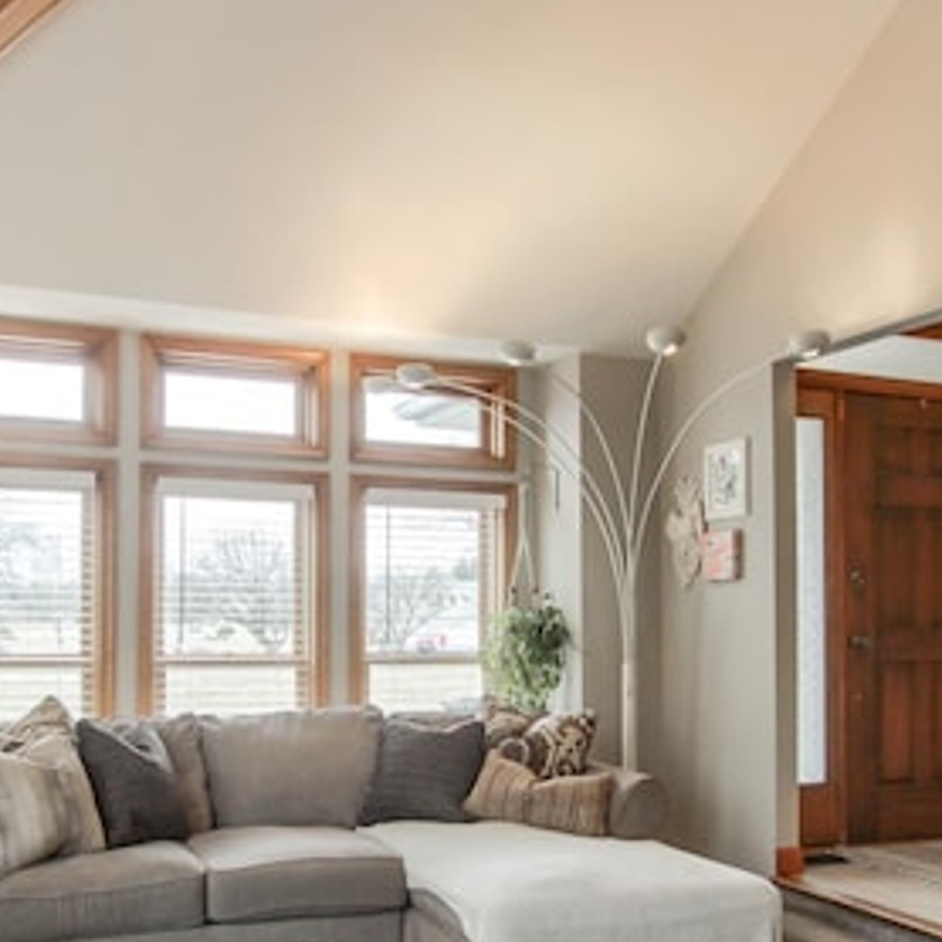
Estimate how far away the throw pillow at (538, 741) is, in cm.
443.8
